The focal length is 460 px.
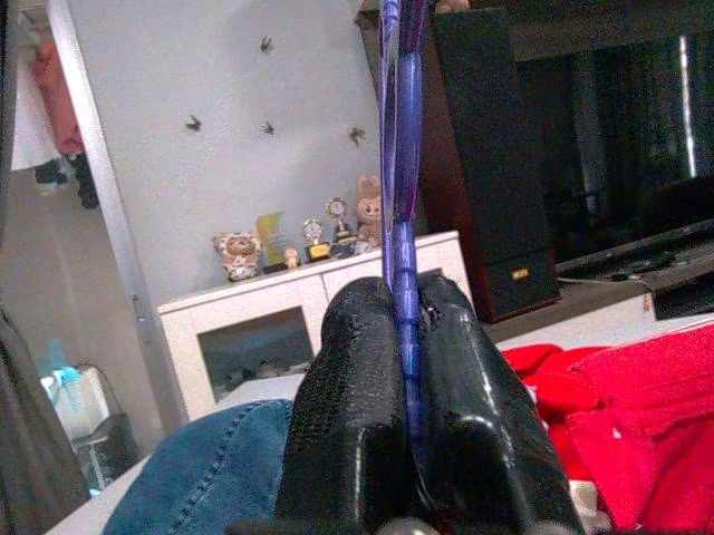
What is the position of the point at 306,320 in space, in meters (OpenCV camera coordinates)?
(-0.123, 0.121, 1.025)

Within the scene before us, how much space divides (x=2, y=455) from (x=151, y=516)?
1.045 metres

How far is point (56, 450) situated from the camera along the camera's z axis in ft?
3.554

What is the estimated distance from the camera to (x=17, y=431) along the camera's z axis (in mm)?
1042

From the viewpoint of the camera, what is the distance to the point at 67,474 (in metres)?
1.088

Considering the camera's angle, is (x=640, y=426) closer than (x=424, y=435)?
No

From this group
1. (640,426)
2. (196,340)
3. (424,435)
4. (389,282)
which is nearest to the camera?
(424,435)

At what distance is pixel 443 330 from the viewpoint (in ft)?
0.236

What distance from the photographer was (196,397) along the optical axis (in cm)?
95.9

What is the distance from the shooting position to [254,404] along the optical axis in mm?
343

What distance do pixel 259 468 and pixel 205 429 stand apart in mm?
71

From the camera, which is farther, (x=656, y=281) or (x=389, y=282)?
(x=656, y=281)

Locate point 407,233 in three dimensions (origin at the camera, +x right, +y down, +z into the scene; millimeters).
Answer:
(9, -7, 88)

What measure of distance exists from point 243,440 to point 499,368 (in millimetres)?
285

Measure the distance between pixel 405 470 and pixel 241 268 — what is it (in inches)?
48.87

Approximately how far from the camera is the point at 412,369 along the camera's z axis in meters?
0.073

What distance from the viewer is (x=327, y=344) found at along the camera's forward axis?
7.3 centimetres

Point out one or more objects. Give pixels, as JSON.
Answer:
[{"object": "purple bar", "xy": [399, 167]}]
